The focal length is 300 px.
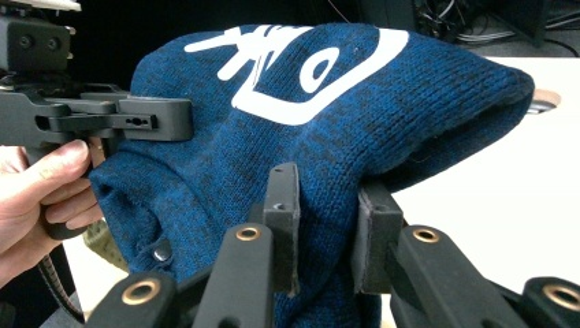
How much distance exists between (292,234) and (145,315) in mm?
33

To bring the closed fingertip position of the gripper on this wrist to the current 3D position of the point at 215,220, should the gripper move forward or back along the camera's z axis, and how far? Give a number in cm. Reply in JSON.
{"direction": "forward", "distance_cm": 2.4}

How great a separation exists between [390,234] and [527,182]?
11.10 inches

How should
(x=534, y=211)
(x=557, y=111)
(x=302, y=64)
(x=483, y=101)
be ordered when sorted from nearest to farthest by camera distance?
(x=483, y=101) < (x=302, y=64) < (x=534, y=211) < (x=557, y=111)

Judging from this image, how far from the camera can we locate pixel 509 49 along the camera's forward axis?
1.341 meters

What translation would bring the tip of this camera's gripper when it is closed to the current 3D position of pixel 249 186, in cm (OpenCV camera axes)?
(-2.4, 0.2, 0.2)

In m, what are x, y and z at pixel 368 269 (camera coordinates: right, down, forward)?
(0.020, 0.027, 0.074)

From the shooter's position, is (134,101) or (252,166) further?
(134,101)

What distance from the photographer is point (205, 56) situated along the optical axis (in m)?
0.179

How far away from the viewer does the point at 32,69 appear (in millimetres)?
196

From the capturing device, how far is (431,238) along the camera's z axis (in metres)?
0.065

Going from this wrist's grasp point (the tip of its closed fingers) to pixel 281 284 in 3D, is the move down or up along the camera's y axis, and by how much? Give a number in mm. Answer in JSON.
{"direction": "down", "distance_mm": 23}

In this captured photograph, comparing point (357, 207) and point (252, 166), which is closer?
point (357, 207)

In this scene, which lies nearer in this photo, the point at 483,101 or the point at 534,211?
the point at 483,101

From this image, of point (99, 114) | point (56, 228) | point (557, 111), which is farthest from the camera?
point (557, 111)

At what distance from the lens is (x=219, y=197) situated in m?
0.129

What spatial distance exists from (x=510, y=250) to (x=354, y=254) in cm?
23.2

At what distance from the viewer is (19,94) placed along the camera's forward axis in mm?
152

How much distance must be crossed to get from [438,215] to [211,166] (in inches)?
9.23

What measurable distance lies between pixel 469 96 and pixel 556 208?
0.257m

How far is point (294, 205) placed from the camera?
0.233 ft

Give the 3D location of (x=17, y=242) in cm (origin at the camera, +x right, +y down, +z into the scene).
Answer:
(-19.1, 5.5, 20.7)

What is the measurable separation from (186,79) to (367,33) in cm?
12.3

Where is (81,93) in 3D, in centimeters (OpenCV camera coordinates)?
(-14.5, -4.9, 20.5)

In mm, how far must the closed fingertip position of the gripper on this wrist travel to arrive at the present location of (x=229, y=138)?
52

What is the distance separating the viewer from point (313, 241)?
82mm

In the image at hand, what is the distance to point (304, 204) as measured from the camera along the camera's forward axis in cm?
8.4
